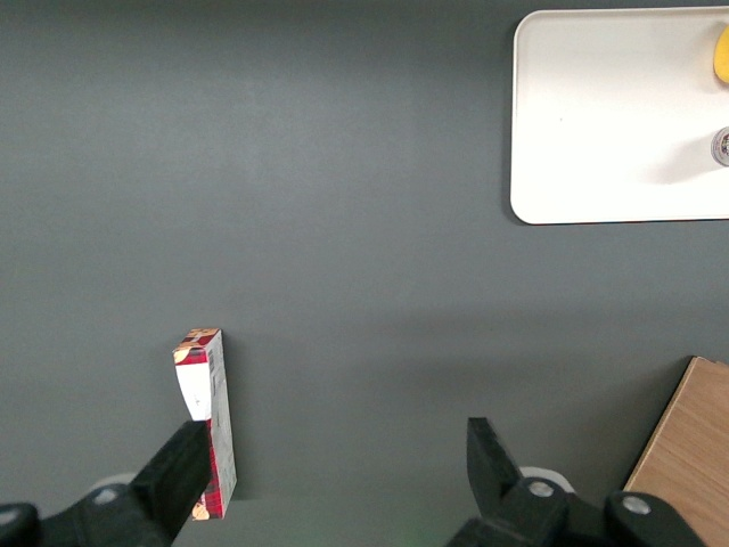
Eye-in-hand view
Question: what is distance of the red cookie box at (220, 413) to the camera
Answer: about 58.8 centimeters

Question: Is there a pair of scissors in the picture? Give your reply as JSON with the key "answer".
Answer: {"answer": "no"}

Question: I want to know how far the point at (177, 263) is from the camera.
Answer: about 59.3 centimeters

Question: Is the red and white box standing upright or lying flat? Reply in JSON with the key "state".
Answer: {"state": "upright"}

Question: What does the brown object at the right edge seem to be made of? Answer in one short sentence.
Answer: It seems to be made of wood.

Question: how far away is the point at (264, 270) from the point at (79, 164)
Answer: about 27.3 centimeters

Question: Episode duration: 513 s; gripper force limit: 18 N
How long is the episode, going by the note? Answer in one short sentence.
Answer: The episode is 513 s long.

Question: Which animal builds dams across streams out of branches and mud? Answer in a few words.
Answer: The beaver

